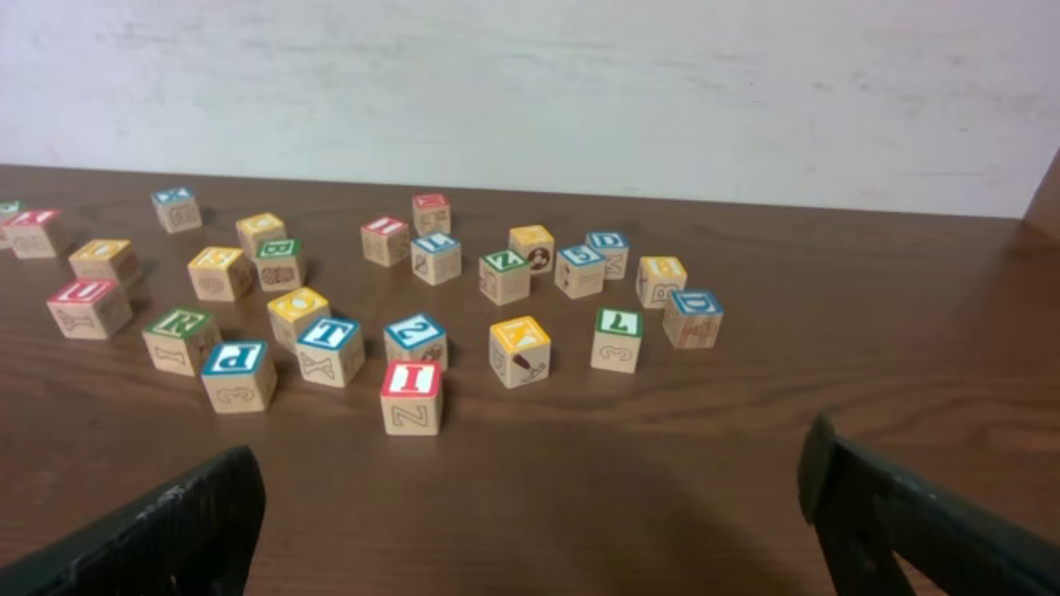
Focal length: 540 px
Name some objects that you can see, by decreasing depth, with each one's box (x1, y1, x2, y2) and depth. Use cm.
1. wooden alphabet block: [152, 187, 202, 233], 48.7 cm
2. wooden alphabet block: [412, 194, 450, 237], 48.7 cm
3. wooden alphabet block: [361, 217, 411, 267], 44.3 cm
4. wooden alphabet block: [508, 225, 555, 275], 43.8 cm
5. wooden alphabet block: [411, 233, 462, 285], 42.2 cm
6. wooden alphabet block: [555, 245, 606, 298], 41.6 cm
7. wooden alphabet block: [255, 238, 305, 291], 40.7 cm
8. wooden alphabet block: [479, 250, 530, 305], 40.3 cm
9. wooden alphabet block: [636, 257, 687, 308], 40.1 cm
10. wooden alphabet block: [189, 247, 253, 301], 39.1 cm
11. wooden alphabet block: [662, 290, 724, 349], 36.4 cm
12. wooden alphabet block: [48, 280, 132, 339], 34.7 cm
13. wooden alphabet block: [268, 288, 331, 353], 34.6 cm
14. wooden alphabet block: [591, 308, 643, 372], 34.2 cm
15. wooden alphabet block: [384, 313, 449, 371], 32.8 cm
16. wooden alphabet block: [490, 316, 552, 389], 32.7 cm
17. wooden alphabet block: [142, 308, 222, 376], 32.3 cm
18. wooden alphabet block: [296, 318, 366, 387], 31.9 cm
19. wooden alphabet block: [202, 341, 277, 414], 29.9 cm
20. wooden alphabet block: [381, 361, 442, 435], 29.2 cm

